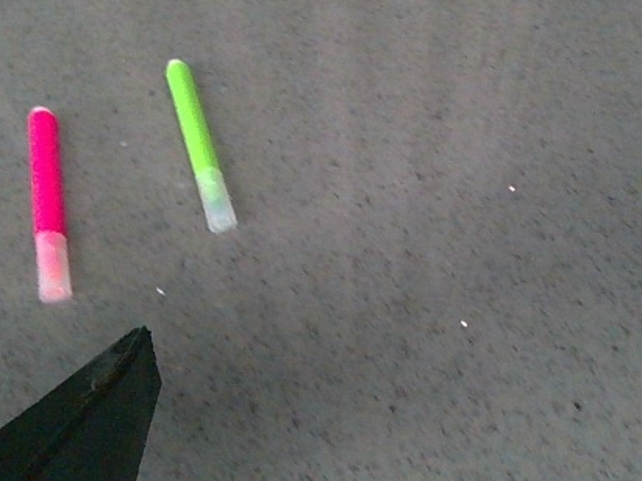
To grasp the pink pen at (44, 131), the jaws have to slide left.
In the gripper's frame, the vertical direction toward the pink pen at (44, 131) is down.
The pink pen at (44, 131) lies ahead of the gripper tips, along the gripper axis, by 0.27 metres.
